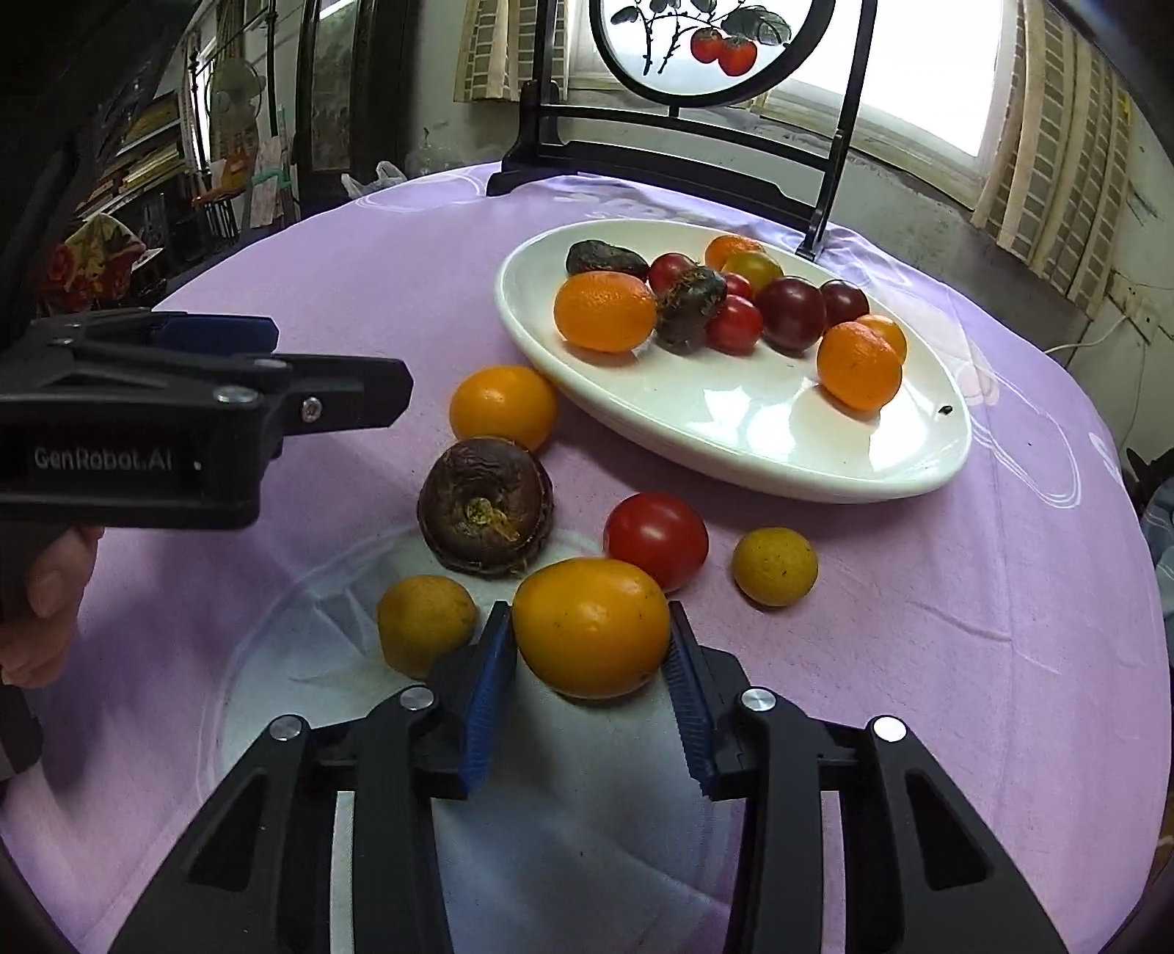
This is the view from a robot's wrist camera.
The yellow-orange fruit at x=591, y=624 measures 1.5 inches across.
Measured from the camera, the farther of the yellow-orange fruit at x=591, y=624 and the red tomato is the red tomato.
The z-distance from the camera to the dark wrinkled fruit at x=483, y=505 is 5.1 inches.
